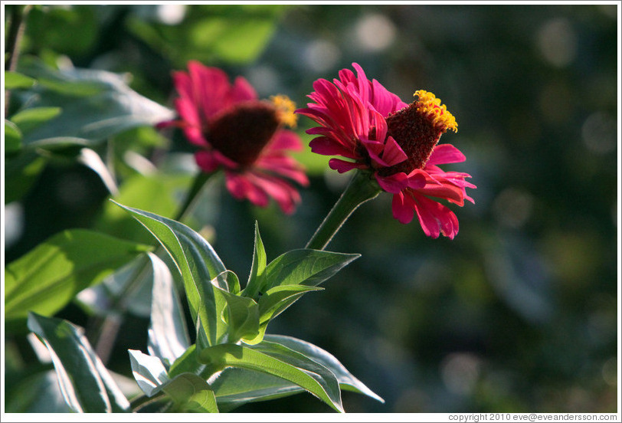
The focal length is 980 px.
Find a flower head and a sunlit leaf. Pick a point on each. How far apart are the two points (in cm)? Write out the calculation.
Flower head: at (391, 145), depth ≈ 35.9 cm
Sunlit leaf: at (86, 105), depth ≈ 44.7 cm
Gap across the image ≈ 13.3 cm
Depth gap = 44.7 − 35.9 = 8.8 cm
Total distance = √(gap across the image² + depth gap²) = √(13.3² + 8.8²) = 15.9 cm
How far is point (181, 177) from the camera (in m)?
0.548
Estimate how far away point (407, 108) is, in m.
0.390
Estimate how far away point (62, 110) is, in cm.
44.7
